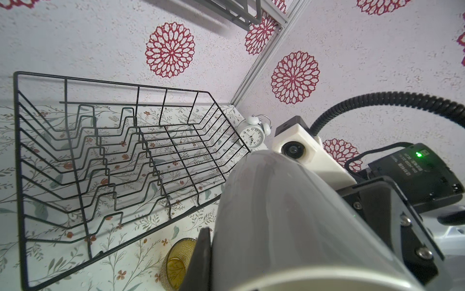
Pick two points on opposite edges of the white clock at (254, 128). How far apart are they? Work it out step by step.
Physical size ≈ 11.6 cm
Edge pixels: (247, 117), (263, 142)
Size in pixels = √((263 - 247)² + (142 - 117)²) = 30 px
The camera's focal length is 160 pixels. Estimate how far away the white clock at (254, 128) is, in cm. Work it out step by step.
Distance = focal length × physical size / size in pixels = 160 × 11.6 / 30 = 61.9 cm
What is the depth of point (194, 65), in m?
0.589
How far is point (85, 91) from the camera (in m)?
0.424
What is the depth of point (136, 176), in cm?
37.9
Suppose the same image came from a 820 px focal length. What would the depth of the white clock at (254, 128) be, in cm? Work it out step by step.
Distance = focal length × physical size / size in pixels = 820 × 11.6 / 30 = 317.1 cm
